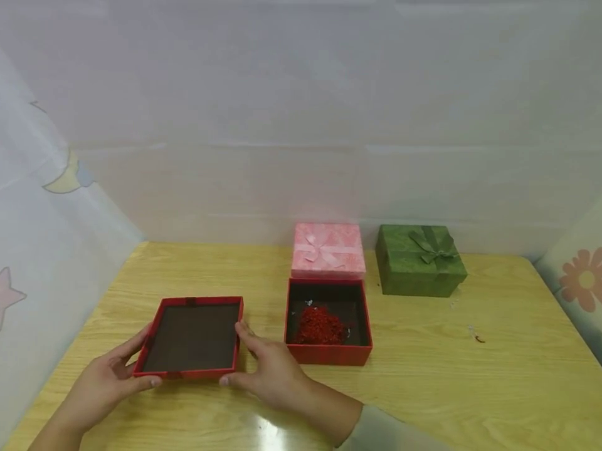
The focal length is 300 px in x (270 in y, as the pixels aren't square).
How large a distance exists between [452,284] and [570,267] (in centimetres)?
30.4

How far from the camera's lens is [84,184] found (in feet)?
1.89

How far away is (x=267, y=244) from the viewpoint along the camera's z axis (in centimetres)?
75.0

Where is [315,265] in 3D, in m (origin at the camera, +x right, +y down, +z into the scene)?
(0.029, 0.088, 0.591)

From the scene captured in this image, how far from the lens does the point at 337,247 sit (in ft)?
2.05

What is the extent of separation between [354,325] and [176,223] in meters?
0.47

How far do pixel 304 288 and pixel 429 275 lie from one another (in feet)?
0.84

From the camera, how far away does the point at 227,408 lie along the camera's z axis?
49.2cm

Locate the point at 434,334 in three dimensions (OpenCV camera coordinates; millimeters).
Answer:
(262, 238, 588)

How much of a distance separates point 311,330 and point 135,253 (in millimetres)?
489

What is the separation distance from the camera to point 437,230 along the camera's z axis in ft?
2.21

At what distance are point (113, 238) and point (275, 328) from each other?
0.40 metres

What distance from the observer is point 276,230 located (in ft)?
2.35

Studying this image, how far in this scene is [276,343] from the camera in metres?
0.45

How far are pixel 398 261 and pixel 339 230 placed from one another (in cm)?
15.0

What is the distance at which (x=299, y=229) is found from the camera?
675mm

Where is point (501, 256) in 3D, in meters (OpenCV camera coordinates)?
(0.488, 0.083, 0.730)

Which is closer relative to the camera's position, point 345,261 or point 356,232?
point 345,261

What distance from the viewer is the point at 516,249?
0.72 metres
